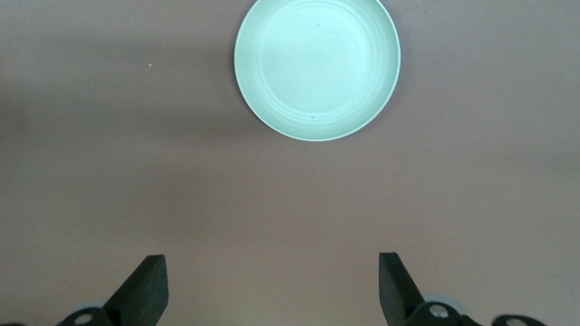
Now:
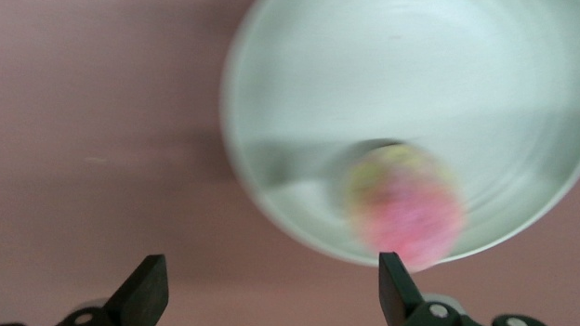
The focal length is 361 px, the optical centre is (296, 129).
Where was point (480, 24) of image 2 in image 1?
[355, 26]
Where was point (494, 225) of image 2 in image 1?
[356, 126]
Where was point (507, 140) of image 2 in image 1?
[364, 83]
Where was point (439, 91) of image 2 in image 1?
[335, 54]
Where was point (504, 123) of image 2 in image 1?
[364, 75]
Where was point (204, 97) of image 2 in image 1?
[221, 41]
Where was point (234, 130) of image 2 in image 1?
[235, 57]
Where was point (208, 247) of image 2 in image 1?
[203, 131]
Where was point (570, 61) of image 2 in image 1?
[390, 48]
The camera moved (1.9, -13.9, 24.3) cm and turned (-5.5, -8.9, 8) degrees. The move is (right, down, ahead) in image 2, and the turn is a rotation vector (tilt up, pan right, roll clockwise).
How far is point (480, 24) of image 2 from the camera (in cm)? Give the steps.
In image 1: (355, 26)
Lens distortion: small
Without the rotation = (355, 26) rotated by (5.5, 8.9, -8) degrees = (399, -29)
Parallax in x = 399 - 480 = -81 px
Pixels from centre = 399 - 296 = 103 px
Depth = (focal length * move right - pixels from centre * move ahead) / parallax = (361 * 1.9 - 103 * 24.3) / (-81) = (685.9 - 2502.9) / (-81) = -1817 / (-81) = 22.4 cm
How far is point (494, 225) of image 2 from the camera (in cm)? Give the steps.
In image 1: (356, 126)
Lens distortion: small
Without the rotation = (356, 126) rotated by (5.5, 8.9, -8) degrees = (413, 78)
Parallax in y = 78 - 225 = -147 px
Pixels from centre = 78 - 129 = -51 px
Depth = (focal length * move down - pixels from centre * move ahead) / parallax = (361 * (-13.9) - (-51) * 24.3) / (-147) = (-5017.9 - (-1239.3)) / (-147) = -3778.6 / (-147) = 25.7 cm
